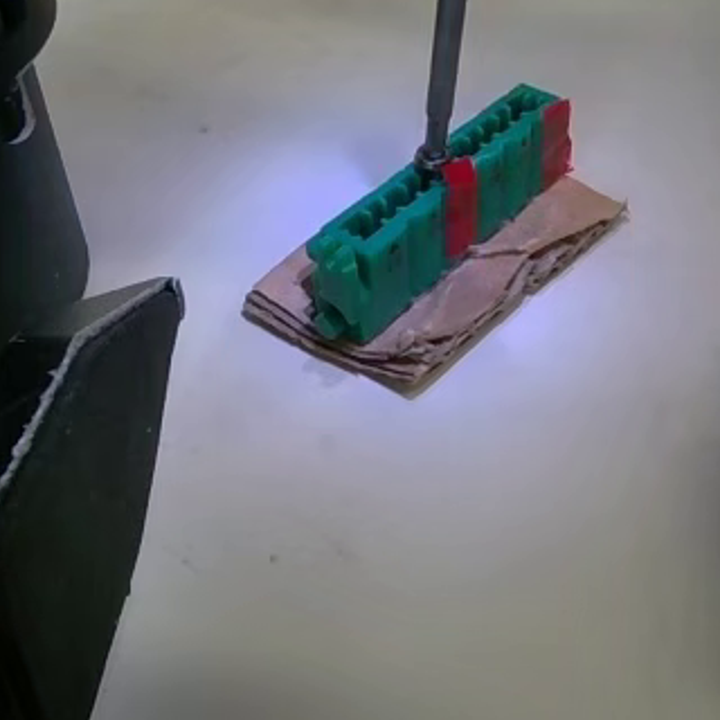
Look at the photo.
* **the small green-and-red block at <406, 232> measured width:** 14 mm
